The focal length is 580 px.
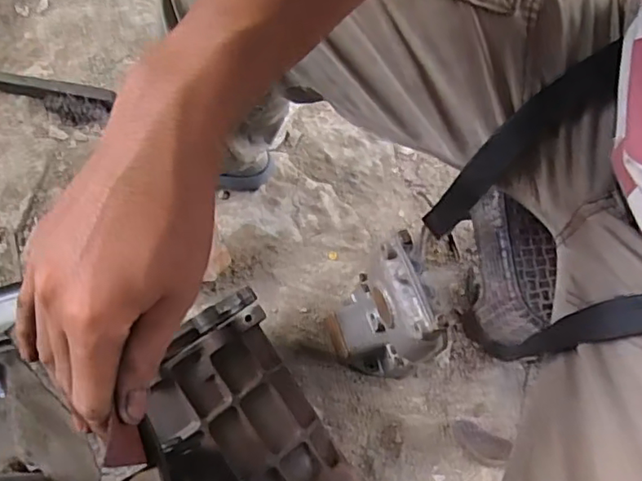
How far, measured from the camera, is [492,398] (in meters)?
0.77

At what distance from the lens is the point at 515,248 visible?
542 millimetres

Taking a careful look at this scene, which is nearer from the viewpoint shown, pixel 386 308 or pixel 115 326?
pixel 115 326

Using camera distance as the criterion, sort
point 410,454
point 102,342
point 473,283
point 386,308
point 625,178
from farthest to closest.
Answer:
point 473,283, point 410,454, point 386,308, point 625,178, point 102,342

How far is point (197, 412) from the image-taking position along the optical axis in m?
0.58

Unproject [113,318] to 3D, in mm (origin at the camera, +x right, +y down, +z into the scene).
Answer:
(-83, 31, 227)

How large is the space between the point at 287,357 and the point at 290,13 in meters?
0.57

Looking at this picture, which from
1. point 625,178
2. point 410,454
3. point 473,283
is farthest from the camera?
point 473,283

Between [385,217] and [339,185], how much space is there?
0.09 meters

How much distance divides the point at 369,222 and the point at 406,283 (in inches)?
10.75

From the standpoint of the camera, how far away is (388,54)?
0.42 m

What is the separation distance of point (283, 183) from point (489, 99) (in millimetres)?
480

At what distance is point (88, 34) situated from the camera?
0.98 meters

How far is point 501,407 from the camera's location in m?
0.77

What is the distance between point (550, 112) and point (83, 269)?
0.33 meters

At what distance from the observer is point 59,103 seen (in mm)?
906

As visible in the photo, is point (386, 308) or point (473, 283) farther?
point (473, 283)

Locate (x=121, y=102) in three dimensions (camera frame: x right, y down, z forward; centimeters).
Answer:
(-8.6, -6.0, 24.5)

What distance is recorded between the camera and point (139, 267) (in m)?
0.23

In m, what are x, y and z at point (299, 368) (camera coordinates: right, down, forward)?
(-0.029, 0.171, 0.775)

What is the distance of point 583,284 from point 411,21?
0.718 feet

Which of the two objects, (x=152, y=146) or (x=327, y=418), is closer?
(x=152, y=146)

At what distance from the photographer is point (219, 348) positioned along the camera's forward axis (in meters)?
0.60
